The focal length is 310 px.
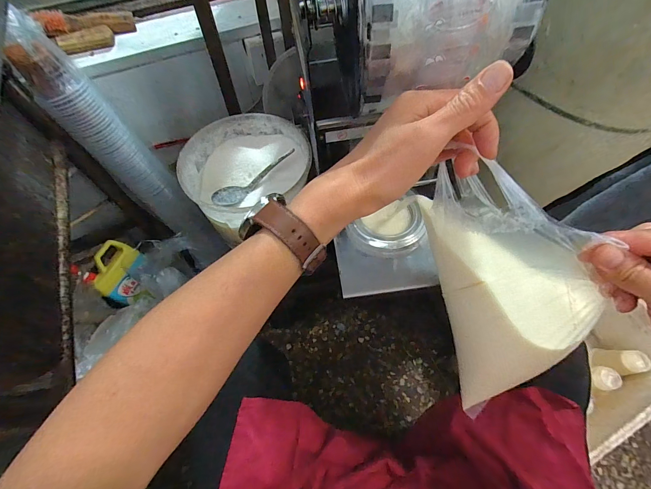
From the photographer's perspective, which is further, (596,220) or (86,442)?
(596,220)

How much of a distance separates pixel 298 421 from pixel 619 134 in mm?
645

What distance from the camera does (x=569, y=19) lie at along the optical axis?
394 millimetres

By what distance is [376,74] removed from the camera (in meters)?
0.246

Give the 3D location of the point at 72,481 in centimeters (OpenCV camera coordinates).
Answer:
(-13.0, 12.1, 15.9)

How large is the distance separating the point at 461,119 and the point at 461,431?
409 millimetres

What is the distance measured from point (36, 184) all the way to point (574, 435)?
0.863m

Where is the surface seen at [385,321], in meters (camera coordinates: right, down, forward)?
(0.181, 0.234, 0.941)

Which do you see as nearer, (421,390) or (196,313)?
(196,313)

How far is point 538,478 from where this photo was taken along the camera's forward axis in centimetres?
38.3

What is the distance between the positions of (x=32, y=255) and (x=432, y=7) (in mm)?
561

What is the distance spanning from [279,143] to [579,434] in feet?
1.982

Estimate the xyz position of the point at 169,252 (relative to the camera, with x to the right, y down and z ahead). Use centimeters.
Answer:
(-39.3, 1.9, 78.2)

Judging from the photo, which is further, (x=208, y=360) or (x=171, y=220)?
(x=171, y=220)

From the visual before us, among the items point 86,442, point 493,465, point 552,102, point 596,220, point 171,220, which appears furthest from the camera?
point 171,220

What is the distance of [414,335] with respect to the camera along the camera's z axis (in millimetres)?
918

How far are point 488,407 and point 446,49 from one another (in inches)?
17.00

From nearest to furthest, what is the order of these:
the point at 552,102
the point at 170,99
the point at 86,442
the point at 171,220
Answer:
the point at 86,442, the point at 552,102, the point at 170,99, the point at 171,220

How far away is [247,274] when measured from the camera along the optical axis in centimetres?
20.4

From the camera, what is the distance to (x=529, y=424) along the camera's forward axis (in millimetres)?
402

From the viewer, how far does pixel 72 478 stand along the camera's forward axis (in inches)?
6.27

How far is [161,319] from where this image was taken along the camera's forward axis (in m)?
0.191

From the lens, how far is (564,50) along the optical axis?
1.384 feet
